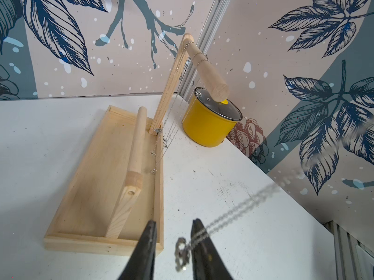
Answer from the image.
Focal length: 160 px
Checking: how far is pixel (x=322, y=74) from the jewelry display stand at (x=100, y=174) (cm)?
61.9
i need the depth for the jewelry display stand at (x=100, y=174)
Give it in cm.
29.2
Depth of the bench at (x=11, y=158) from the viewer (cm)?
24.1
